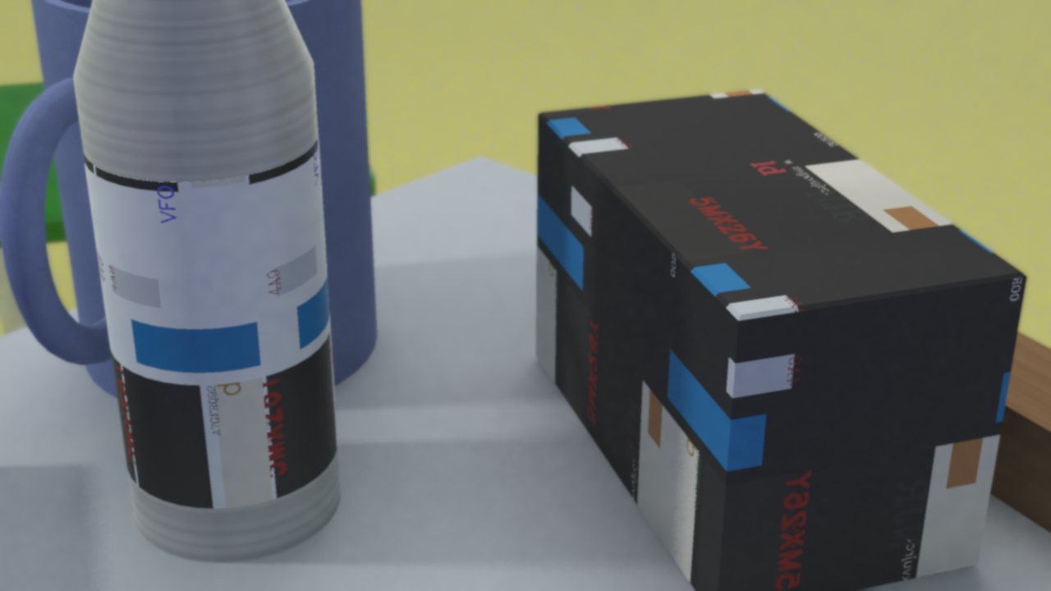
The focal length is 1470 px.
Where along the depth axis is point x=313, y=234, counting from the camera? 31.8 cm
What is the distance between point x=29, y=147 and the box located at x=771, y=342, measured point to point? 17.3 cm
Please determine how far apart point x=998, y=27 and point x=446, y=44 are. 133.9 cm
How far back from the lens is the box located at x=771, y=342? 29.0 cm
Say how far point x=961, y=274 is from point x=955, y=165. 256.8 cm
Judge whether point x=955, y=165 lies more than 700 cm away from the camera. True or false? False
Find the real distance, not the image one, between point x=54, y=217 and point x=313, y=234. 113.9 cm
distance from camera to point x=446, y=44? 342.9 cm
